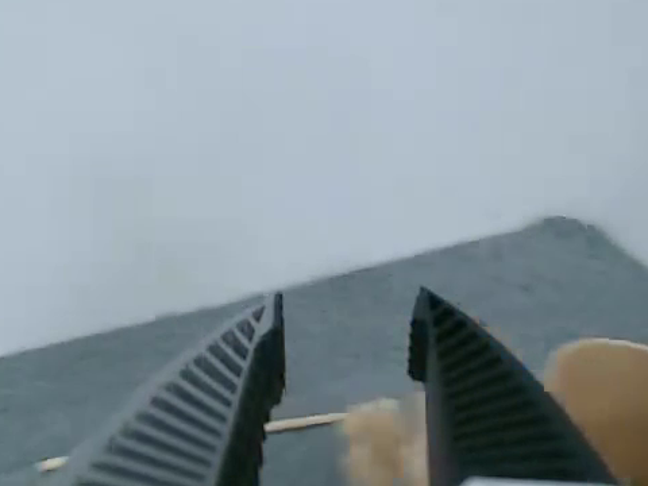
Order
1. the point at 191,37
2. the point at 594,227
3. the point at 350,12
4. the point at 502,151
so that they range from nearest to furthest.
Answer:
the point at 191,37 < the point at 350,12 < the point at 502,151 < the point at 594,227

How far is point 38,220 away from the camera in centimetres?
39.0

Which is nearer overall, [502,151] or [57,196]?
[57,196]

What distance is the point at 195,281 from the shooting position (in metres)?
0.487

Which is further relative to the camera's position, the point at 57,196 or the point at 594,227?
the point at 594,227

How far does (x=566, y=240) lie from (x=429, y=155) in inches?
10.62

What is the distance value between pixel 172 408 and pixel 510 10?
19.84 inches

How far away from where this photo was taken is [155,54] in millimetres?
371

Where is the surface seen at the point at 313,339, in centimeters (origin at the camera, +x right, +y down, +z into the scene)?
(-0.8, 8.0, 50.9)

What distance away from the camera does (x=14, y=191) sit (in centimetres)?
37.2

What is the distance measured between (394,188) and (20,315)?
0.317m

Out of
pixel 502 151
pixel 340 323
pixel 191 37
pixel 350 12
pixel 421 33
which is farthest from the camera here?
pixel 502 151

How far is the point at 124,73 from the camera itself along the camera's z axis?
36.8 centimetres

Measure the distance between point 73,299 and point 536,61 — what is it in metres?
0.445

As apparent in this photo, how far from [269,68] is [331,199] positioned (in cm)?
13.7

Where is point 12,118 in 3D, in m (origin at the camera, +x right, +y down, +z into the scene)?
(-0.178, -0.071, 0.348)

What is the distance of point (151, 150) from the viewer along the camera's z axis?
40.5 cm

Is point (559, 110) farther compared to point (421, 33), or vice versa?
point (559, 110)

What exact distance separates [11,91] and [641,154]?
23.33 inches

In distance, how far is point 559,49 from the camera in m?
0.566

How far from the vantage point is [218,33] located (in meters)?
0.385

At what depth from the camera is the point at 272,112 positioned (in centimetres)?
43.8

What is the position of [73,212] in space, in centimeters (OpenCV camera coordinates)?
(-16.4, -2.0, 40.0)
